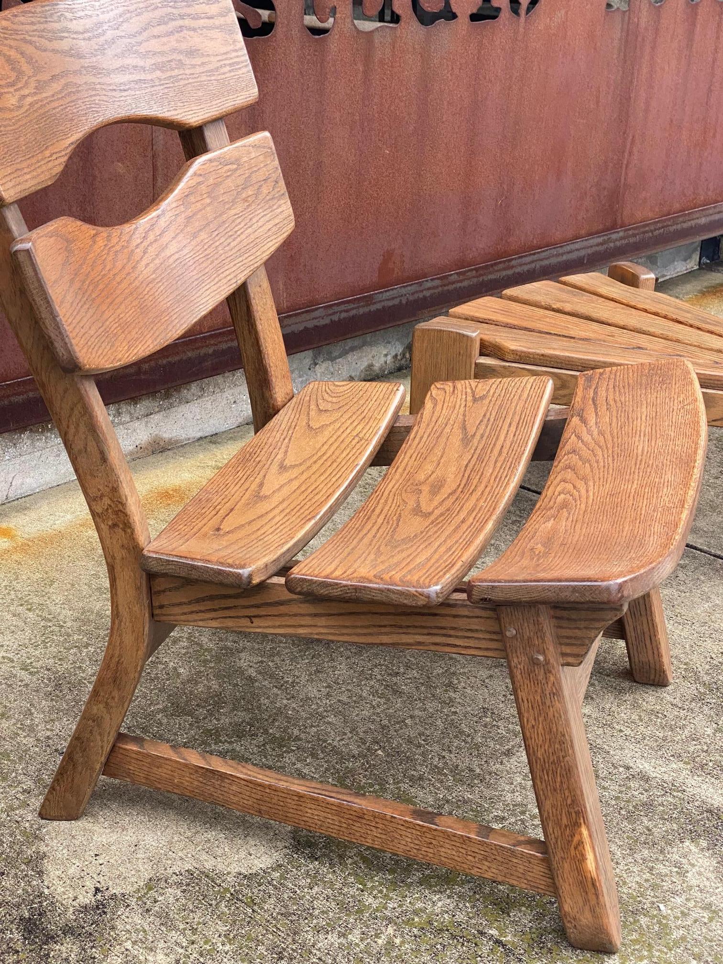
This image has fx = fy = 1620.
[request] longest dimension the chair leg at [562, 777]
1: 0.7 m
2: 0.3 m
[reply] 2
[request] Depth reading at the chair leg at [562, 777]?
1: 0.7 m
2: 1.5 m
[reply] 2
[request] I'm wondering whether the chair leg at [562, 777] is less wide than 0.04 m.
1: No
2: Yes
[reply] 1
